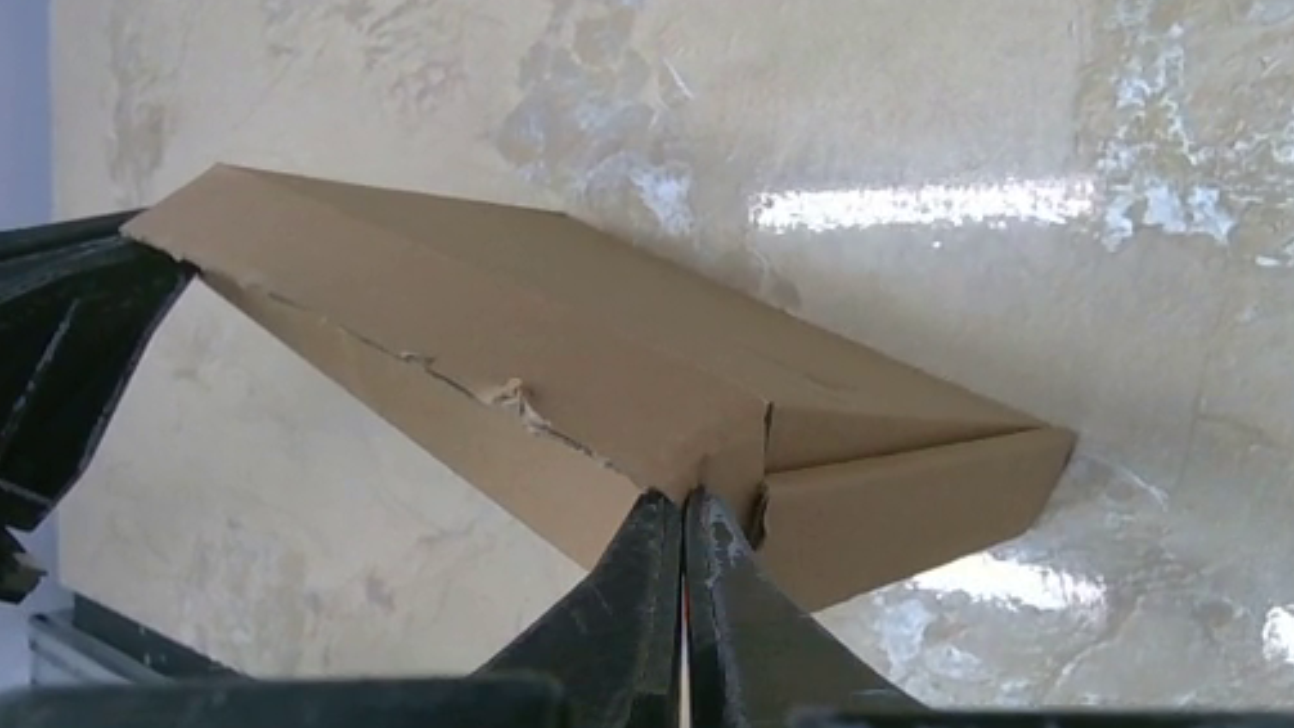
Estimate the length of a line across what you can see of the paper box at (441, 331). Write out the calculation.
True span ~ 21.6 cm
Opposite edges: (156, 209), (956, 554)
Span in pixels = sqrt((956 - 156)**2 + (554 - 209)**2) = 871 px
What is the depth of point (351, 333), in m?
0.191
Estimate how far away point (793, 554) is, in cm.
17.8
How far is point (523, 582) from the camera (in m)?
0.397
